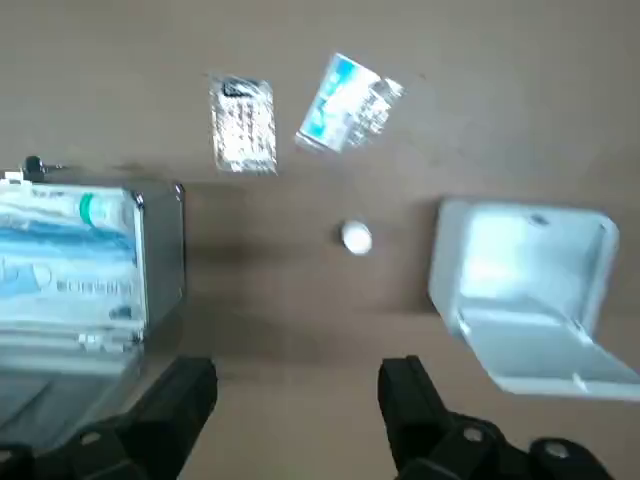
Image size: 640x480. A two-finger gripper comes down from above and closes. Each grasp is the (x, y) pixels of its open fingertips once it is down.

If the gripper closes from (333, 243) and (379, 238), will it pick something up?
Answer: Yes

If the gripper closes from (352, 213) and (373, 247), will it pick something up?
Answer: Yes

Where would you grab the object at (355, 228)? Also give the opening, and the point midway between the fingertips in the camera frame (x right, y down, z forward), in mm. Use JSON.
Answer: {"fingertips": [[337, 243], [374, 225]], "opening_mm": 51, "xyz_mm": [41, -12, 484]}

